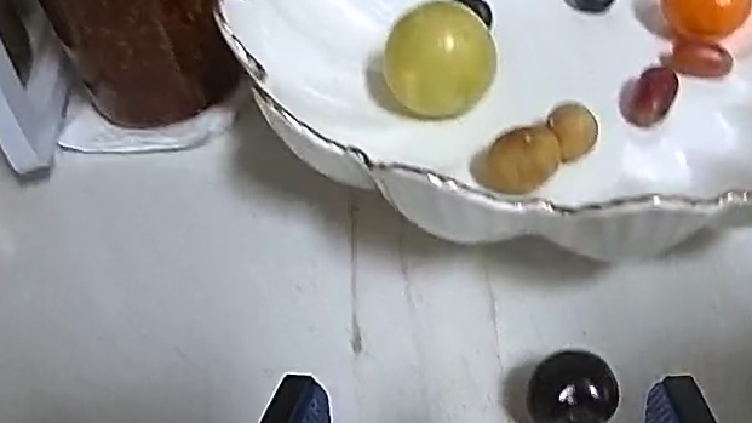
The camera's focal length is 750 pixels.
Would a photo of the green fruit @ <437, 64> taken from the same distance as one of the blueberry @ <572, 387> show it larger? yes
When the green fruit @ <437, 64> is spotted before the blueberry during a straight side-to-side glance across the photo, toward which side, right or left, is the glance moving? right
If you tore the picture into two strips with a vertical tear separating the blueberry from the green fruit @ <437, 64>, which strip would the green fruit @ <437, 64> be on, the left or right strip? left
